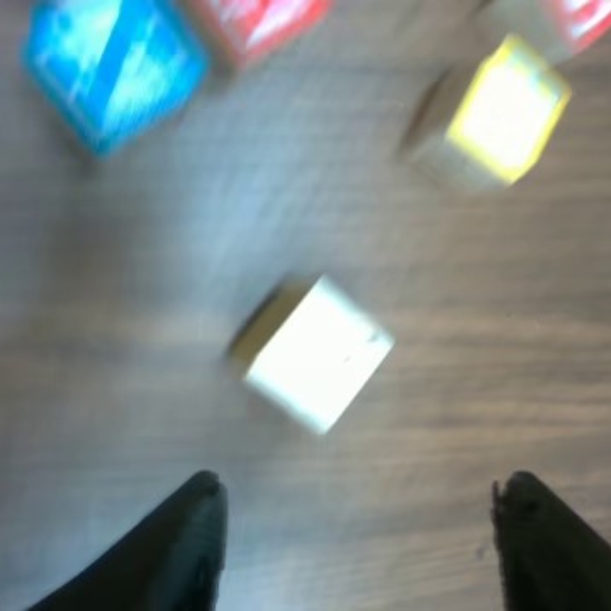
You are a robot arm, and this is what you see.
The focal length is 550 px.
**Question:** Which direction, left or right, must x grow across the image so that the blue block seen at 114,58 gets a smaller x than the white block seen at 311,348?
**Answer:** Right.

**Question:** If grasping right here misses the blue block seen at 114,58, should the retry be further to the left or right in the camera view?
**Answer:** Left.

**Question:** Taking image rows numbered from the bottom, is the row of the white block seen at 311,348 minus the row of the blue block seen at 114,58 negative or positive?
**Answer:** Negative.

